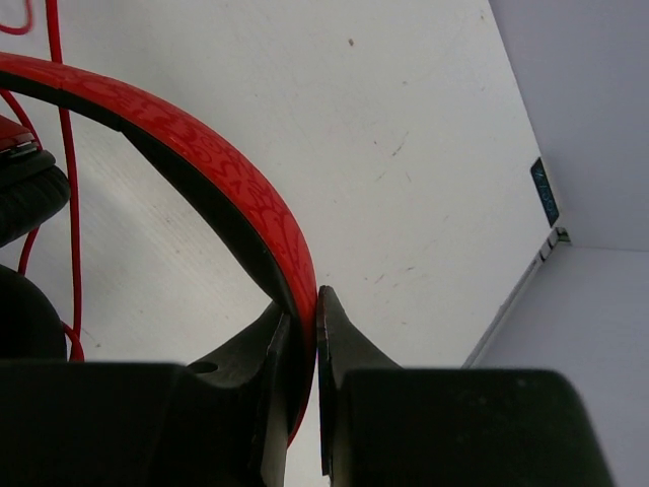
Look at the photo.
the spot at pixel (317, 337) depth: 0.107 m
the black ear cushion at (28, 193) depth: 0.121 m
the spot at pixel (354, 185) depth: 0.385 m
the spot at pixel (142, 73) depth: 0.275 m
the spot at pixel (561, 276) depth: 0.608 m
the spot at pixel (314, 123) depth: 0.354 m
